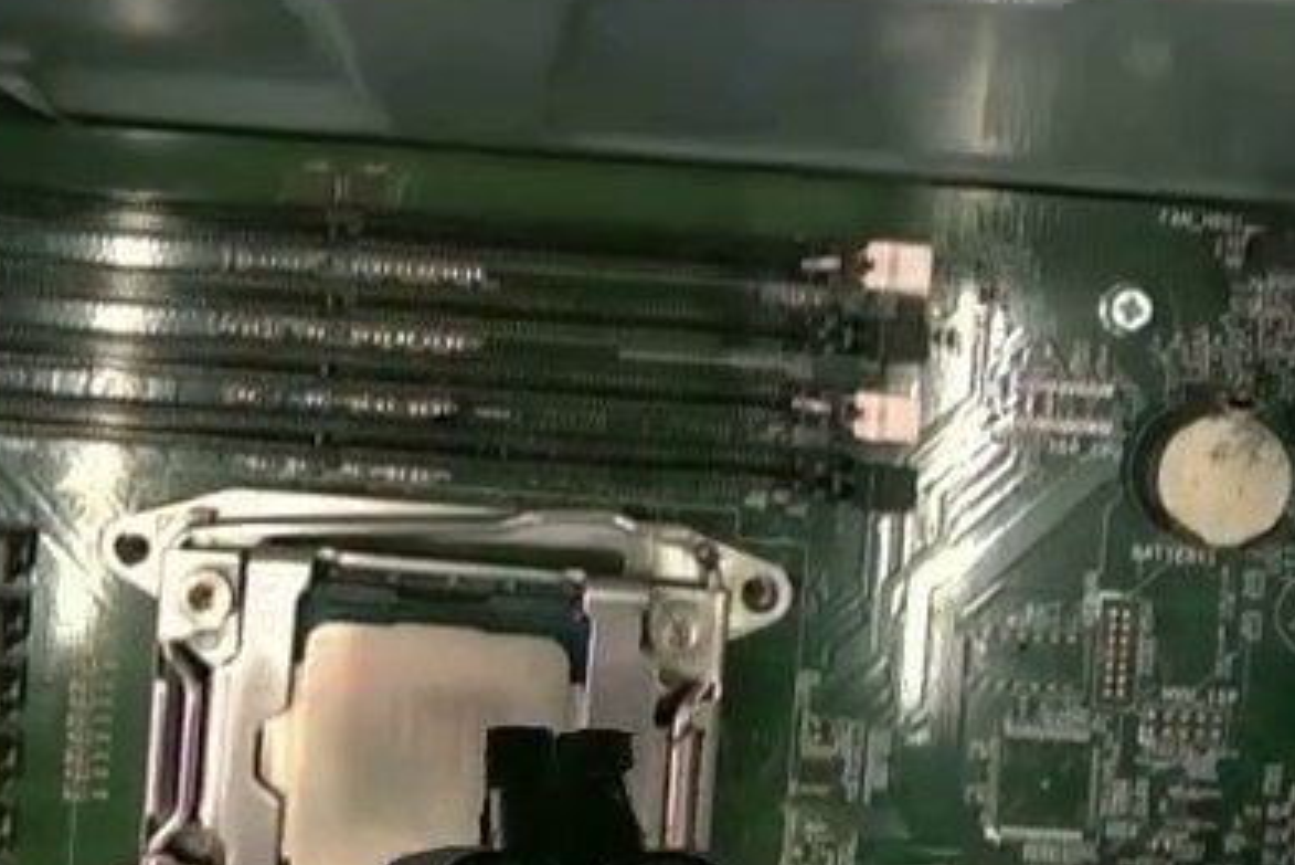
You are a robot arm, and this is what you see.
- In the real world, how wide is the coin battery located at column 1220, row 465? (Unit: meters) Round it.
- That'd be about 0.02 meters.
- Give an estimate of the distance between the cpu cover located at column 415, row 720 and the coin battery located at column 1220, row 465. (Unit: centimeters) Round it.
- 12 centimeters or so.
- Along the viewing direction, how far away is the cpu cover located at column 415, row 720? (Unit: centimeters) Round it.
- Somewhere near 19 centimeters.
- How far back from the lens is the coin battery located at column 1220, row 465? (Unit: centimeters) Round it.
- It's roughly 19 centimeters from the lens.
